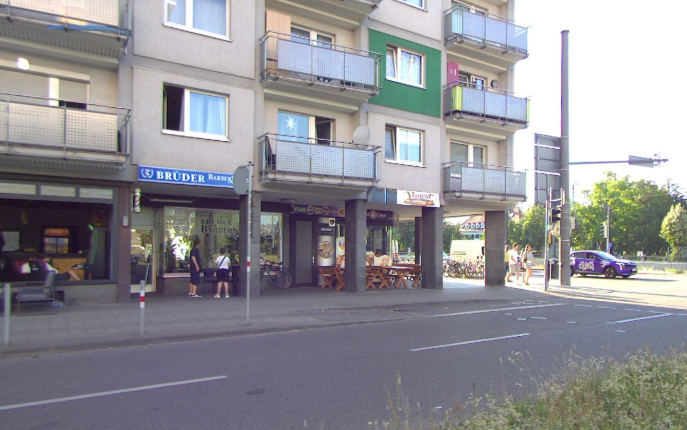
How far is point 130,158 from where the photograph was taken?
12479 millimetres

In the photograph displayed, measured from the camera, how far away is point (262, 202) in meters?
17.4

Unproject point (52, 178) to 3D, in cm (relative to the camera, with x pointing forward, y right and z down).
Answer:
(1179, -713, -83)

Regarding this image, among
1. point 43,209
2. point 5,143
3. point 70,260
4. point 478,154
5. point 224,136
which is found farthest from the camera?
point 478,154

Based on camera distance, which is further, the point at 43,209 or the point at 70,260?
the point at 43,209

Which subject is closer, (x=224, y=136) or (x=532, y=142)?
(x=224, y=136)

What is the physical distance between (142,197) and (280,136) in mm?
4934

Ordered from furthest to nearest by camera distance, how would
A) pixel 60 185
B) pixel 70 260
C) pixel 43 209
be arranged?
1. pixel 43 209
2. pixel 70 260
3. pixel 60 185

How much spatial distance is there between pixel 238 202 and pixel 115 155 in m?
4.02

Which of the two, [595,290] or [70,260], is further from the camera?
[595,290]

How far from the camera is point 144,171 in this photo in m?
12.5

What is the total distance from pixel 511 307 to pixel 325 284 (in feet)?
24.4

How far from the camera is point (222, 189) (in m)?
15.1

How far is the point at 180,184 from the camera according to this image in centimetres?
1405

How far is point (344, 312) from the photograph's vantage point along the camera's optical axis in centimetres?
1115

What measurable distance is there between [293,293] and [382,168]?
5.38m

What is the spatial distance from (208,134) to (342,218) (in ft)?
17.6

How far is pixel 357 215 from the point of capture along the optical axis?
53.5 feet

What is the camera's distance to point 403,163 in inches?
676

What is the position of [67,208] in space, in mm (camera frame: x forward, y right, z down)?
(17453, -10067, -214)

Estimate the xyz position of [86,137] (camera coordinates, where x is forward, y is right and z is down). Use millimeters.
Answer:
(11124, -5939, -1716)

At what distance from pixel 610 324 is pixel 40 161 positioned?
13.3 meters

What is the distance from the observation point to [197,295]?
1337 centimetres
